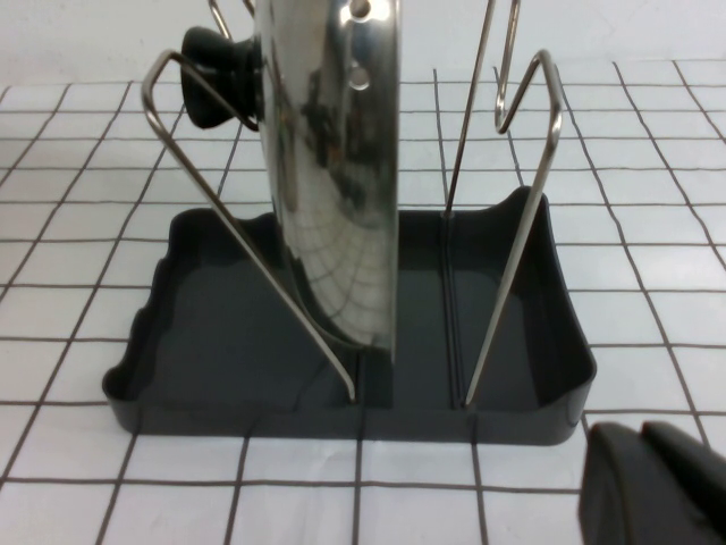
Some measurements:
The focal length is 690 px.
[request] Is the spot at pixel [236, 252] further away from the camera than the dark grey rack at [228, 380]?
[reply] yes
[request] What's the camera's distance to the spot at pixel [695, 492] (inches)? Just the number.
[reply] 3.7
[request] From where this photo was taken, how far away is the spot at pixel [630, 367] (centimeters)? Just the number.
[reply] 34.8
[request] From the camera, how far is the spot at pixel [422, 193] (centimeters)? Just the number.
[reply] 45.5
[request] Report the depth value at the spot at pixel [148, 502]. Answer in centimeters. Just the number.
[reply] 29.0
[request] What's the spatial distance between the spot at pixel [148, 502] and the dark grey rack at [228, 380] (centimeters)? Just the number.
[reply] 6.9
